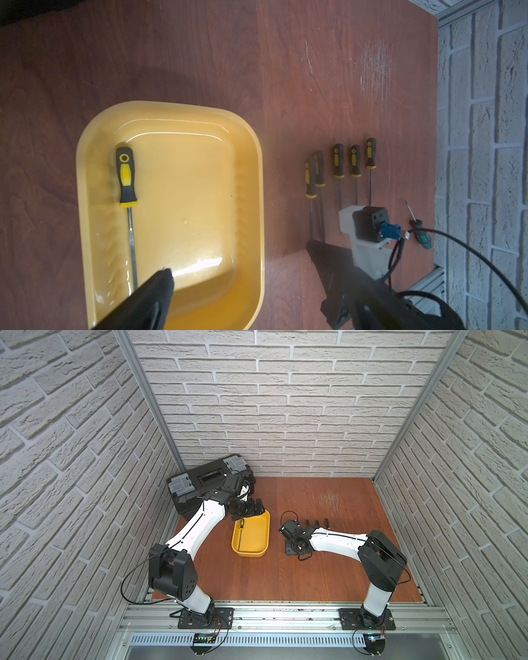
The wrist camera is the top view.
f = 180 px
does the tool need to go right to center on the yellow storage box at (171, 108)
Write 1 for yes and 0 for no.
0
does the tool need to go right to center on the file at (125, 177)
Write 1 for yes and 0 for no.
0
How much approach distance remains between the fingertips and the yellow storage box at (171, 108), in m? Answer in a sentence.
The forward distance from the fingertips along the gripper's pointing direction to the yellow storage box at (171, 108) is 0.12 metres.
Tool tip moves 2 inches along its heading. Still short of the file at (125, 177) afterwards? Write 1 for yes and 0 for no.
1
